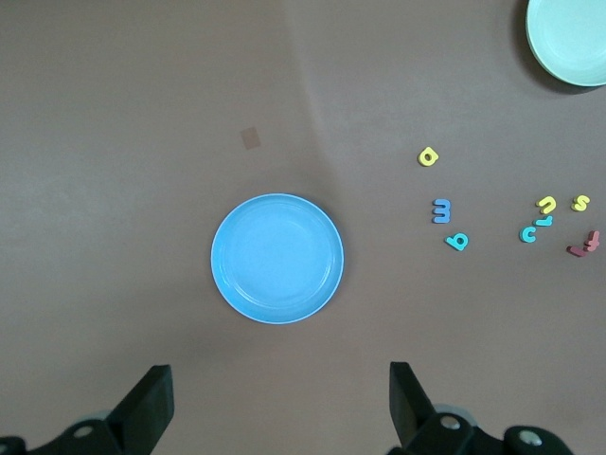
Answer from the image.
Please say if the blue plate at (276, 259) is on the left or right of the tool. left
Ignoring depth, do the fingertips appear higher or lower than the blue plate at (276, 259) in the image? lower
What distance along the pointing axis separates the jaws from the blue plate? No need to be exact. approximately 40 centimeters
